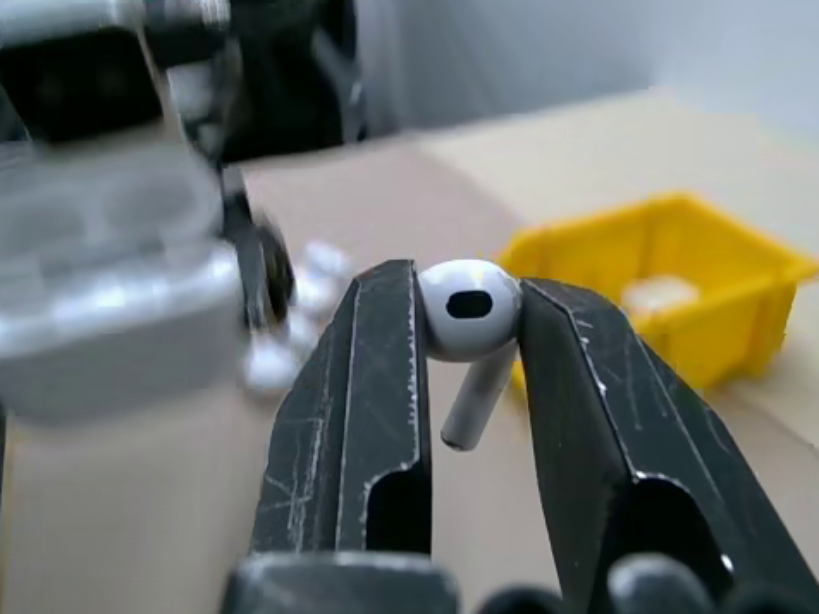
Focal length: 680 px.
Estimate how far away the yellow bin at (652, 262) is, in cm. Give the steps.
True size ~ 12.7 cm
Edges: (581, 220), (781, 338)
Size in the image = sqrt((781 - 581)**2 + (338 - 220)**2) = 232 px
Depth = focal length * true size / size in the image = 680 * 12.7 / 232 = 37.2 cm
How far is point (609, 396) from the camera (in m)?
0.066
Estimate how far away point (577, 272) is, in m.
0.416
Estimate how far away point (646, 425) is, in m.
0.063
